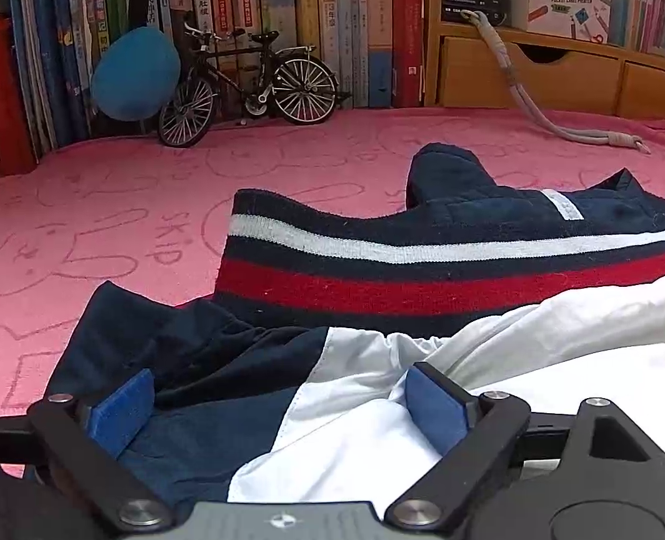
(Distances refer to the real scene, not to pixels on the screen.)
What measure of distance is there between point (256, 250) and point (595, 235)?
0.492 ft

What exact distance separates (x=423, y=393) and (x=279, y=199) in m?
0.09

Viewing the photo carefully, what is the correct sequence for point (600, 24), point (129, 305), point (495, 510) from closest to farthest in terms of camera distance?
point (495, 510) < point (129, 305) < point (600, 24)

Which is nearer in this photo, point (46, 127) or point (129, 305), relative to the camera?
point (129, 305)

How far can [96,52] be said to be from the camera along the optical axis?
0.31 m

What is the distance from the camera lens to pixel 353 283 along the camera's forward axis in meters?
0.16

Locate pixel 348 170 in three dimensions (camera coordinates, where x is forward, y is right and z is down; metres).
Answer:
(0.311, 0.011, -0.067)

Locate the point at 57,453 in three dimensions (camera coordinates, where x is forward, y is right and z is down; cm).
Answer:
(6.7, -4.7, 3.3)

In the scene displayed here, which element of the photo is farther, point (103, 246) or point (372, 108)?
point (372, 108)

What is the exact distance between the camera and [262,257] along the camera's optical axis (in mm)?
163

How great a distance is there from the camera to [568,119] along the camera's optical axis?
0.41 m

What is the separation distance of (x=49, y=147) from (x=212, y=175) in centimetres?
16.9

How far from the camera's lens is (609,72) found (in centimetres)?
41.3

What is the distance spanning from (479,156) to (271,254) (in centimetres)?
23.5

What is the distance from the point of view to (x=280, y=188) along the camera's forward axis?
0.950ft

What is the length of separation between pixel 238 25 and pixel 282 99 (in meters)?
0.08

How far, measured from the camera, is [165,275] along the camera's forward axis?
0.21 meters

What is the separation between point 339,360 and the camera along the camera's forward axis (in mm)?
146

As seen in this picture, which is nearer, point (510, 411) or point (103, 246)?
point (510, 411)

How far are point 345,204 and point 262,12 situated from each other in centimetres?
21.8

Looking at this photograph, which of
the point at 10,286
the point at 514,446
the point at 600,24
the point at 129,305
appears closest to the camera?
the point at 514,446

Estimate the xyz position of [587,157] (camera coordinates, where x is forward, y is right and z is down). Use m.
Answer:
(0.355, 0.225, -0.096)

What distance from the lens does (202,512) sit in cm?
5.9
